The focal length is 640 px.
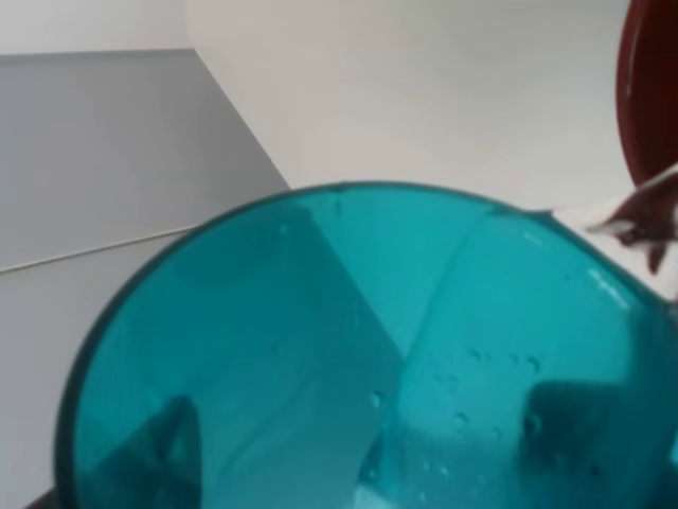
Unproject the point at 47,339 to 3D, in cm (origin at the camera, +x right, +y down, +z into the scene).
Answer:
(-21.0, 6.4, 46.9)

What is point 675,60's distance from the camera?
0.420 ft

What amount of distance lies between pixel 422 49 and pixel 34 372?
0.344 m

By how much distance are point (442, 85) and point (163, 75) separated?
0.343 m

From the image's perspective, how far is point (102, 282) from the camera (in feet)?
1.640

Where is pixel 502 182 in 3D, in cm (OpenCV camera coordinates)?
(7.5, -3.1, 29.2)

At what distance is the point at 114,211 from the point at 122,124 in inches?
3.14

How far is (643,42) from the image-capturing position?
0.124 meters

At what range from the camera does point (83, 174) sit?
521 millimetres

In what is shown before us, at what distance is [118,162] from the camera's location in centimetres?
54.1

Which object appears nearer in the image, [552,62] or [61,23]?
[552,62]

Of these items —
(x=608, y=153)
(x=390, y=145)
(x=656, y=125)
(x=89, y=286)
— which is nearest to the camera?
(x=656, y=125)

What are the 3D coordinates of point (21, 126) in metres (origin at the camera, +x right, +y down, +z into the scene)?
(-0.244, -0.096, 0.502)

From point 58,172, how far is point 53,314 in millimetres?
114

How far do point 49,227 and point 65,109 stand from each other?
0.099m

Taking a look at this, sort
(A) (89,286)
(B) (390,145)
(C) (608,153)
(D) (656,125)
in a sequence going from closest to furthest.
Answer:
(D) (656,125), (C) (608,153), (B) (390,145), (A) (89,286)

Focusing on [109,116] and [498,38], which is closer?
[498,38]

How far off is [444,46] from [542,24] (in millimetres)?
62

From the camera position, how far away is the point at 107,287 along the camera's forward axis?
0.499 meters

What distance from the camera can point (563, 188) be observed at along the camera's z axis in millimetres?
261

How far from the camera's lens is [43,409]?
1.473 ft

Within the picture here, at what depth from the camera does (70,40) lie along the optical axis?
495mm

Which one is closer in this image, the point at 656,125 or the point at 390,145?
the point at 656,125
